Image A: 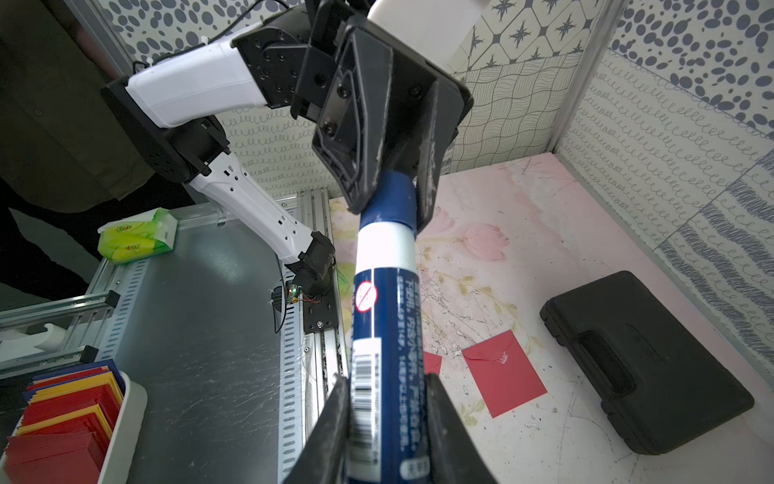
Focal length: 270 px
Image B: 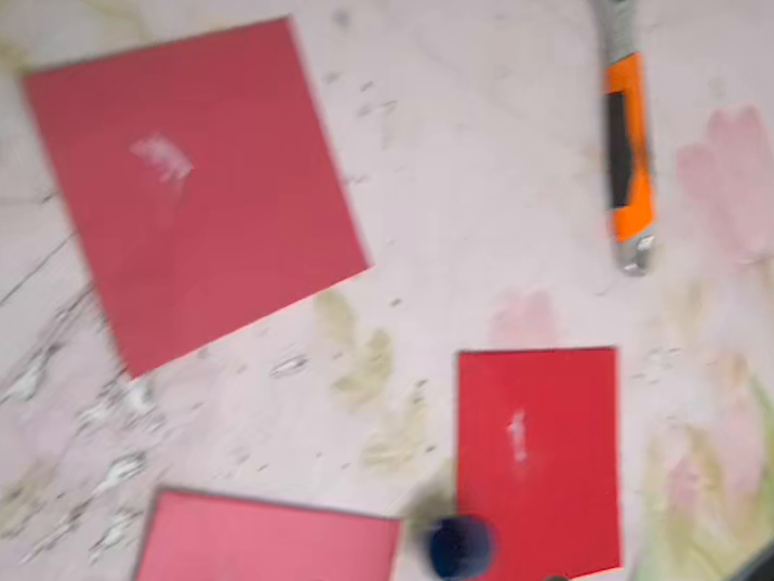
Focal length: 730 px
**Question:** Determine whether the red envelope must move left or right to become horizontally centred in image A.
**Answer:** left

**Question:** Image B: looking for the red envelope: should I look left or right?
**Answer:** left

